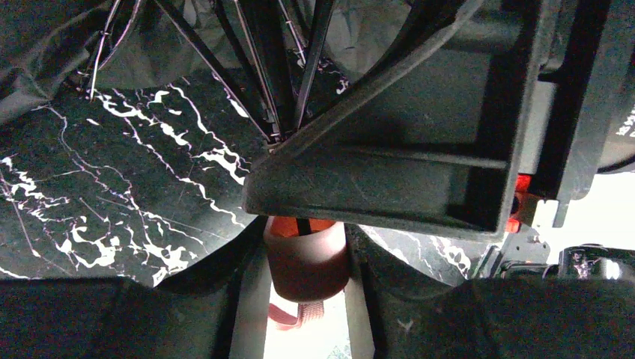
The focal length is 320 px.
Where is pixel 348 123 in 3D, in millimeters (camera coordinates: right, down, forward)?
(11, -17, 96)

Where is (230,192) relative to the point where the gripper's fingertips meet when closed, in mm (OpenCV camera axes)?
(-77, -8, 166)

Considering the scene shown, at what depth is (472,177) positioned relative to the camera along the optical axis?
10.0 cm

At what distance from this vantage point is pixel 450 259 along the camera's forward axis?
400 millimetres

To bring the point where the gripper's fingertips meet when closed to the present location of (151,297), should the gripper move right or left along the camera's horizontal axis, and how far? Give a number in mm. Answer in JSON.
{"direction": "left", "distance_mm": 18}

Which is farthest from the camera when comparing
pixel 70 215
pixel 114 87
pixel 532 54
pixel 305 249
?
pixel 114 87

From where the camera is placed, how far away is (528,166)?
100mm

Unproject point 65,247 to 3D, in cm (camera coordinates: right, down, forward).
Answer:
(-19.7, 5.2, 25.6)

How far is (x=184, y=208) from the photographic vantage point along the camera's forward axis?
0.297 metres

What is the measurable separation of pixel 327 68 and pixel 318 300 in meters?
0.333

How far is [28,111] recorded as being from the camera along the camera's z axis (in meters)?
0.266

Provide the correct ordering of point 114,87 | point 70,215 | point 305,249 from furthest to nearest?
point 114,87 → point 70,215 → point 305,249

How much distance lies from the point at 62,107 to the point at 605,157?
14.34 inches

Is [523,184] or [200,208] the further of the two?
[200,208]

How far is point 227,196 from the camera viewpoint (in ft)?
1.028

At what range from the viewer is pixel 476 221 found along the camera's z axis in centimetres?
10.0

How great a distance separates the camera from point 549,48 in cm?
8.5

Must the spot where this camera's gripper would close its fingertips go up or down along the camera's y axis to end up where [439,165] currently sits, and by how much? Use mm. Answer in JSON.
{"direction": "up", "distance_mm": 23}

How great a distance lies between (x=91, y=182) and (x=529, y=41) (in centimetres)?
31.1

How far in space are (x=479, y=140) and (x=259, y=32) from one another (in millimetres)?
75

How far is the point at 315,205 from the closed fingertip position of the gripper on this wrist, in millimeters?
48

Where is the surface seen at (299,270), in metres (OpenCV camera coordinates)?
(-0.004, 0.030, 0.110)

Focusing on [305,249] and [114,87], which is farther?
[114,87]

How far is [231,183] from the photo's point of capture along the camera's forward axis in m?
0.318

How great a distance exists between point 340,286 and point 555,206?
0.233 feet

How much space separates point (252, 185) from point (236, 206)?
22.0 centimetres

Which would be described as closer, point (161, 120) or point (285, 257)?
point (285, 257)
